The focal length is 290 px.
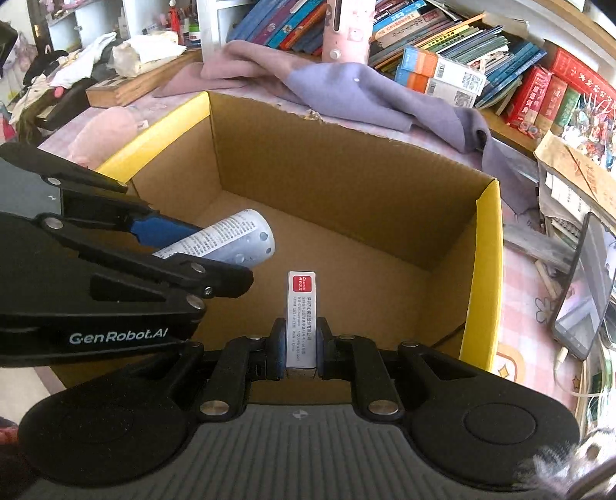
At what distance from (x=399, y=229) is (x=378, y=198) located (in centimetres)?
3.4

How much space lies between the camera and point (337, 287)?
0.242 metres

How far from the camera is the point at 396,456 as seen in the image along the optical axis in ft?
0.137

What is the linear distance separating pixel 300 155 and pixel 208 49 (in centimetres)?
50.9

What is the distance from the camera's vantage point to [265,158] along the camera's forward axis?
0.243 meters

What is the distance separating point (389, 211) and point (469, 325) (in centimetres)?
12.5

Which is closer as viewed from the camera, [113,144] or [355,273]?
[355,273]

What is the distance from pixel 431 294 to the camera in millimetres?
218

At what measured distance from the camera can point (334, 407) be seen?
0.184ft

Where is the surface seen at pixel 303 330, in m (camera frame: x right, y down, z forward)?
(0.002, 0.032, 0.124)

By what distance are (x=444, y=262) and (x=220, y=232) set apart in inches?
6.91

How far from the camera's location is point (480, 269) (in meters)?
0.135

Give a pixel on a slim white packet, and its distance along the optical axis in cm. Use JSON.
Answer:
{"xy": [301, 319], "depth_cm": 12.8}

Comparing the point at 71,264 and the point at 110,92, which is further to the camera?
the point at 110,92

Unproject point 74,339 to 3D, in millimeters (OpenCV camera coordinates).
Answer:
(-55, 20, 52)

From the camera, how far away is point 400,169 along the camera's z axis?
190 millimetres

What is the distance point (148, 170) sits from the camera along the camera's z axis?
0.613ft
